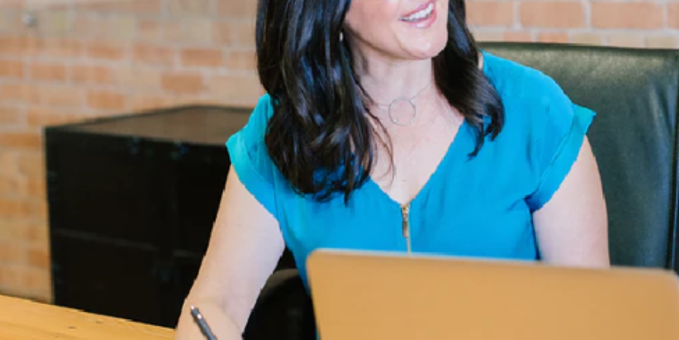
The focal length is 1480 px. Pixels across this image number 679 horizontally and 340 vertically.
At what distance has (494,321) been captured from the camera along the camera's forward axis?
1.05 metres

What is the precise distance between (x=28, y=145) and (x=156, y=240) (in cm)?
124

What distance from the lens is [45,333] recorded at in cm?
184

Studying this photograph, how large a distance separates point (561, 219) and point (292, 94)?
1.28 feet

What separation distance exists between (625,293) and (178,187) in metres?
2.50

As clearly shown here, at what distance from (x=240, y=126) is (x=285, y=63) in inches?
66.7

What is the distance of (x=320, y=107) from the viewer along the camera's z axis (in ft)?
6.46

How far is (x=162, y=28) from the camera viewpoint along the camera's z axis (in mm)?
4116

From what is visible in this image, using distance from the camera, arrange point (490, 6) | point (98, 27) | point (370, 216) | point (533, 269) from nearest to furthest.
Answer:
point (533, 269), point (370, 216), point (490, 6), point (98, 27)

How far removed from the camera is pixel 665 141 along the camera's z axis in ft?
6.57

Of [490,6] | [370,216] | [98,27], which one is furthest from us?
[98,27]

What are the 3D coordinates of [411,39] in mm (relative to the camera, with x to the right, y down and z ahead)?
(90, -164, 1871)

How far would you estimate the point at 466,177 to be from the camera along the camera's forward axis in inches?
76.9

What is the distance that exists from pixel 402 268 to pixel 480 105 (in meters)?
0.91

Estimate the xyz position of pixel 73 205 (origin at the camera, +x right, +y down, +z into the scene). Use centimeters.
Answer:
(-66, 9, 375)

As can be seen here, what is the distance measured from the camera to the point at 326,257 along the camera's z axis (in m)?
1.11

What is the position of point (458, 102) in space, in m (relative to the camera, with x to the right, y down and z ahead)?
(0.16, -0.09, 1.98)

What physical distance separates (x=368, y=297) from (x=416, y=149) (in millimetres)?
890

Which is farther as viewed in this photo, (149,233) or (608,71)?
(149,233)

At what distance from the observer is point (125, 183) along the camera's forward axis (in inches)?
140

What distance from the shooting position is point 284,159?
1.94m

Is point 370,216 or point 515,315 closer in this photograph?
point 515,315

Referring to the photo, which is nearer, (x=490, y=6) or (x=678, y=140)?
(x=678, y=140)
